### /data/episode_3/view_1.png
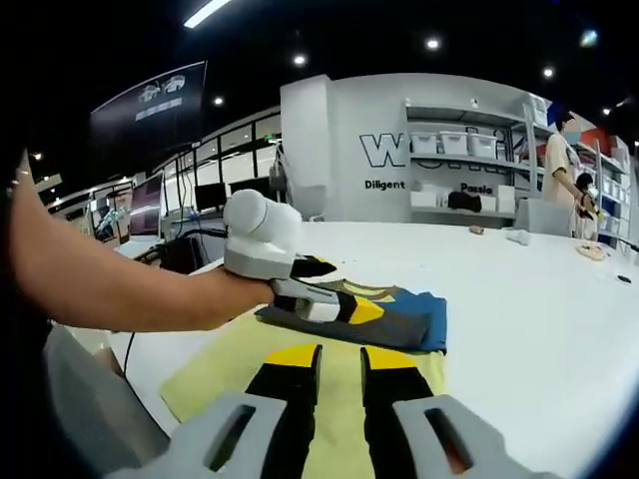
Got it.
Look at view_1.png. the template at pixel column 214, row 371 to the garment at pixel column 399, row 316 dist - 0.313 metres
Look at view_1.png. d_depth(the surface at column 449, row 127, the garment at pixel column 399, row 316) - 1.668 metres
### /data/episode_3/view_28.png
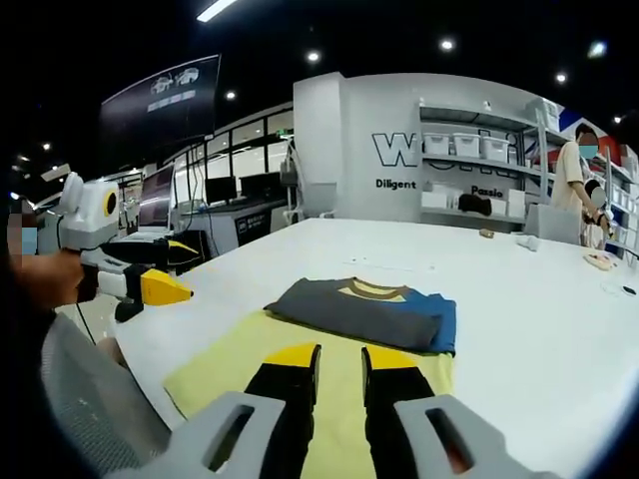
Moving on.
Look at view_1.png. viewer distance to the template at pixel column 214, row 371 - 0.236 metres
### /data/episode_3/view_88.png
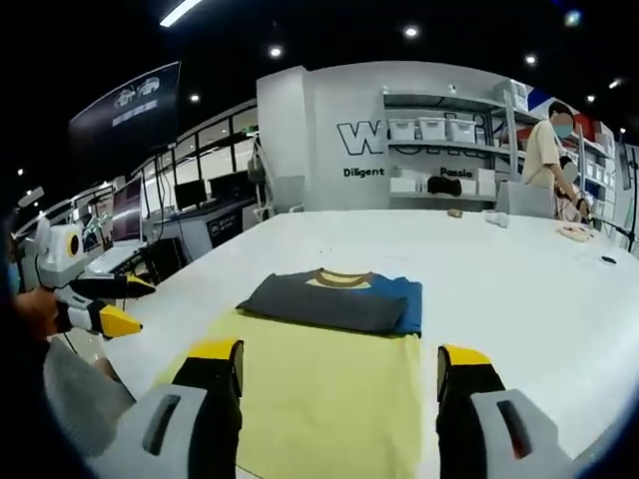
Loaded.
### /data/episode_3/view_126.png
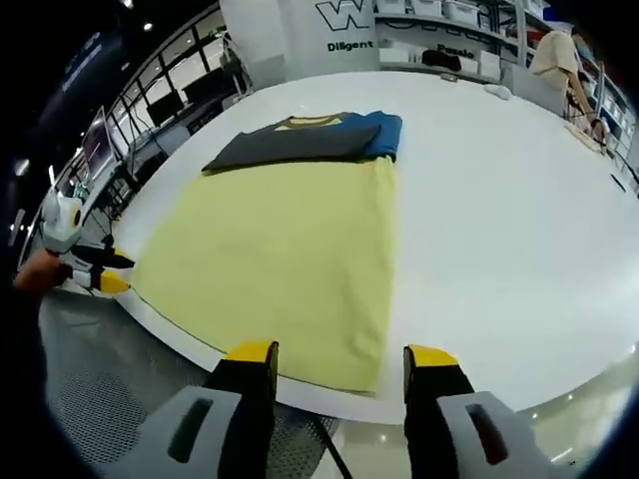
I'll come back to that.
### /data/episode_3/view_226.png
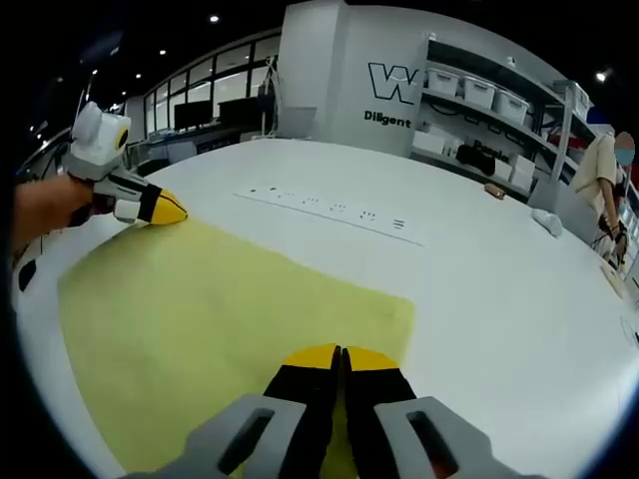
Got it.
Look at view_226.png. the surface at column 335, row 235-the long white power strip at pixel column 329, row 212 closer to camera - the surface at column 335, row 235
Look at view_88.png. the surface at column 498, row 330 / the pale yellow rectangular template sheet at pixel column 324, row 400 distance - 0.286 metres
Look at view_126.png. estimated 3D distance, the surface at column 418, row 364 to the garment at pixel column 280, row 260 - 0.142 metres
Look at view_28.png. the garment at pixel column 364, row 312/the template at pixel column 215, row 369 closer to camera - the template
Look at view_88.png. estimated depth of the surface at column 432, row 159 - 2.272 metres
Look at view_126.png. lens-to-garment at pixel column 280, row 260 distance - 0.184 metres
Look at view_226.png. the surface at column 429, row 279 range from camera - 0.182 metres
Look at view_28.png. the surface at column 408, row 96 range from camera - 2.055 metres
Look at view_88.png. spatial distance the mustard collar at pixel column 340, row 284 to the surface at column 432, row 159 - 2.544 metres
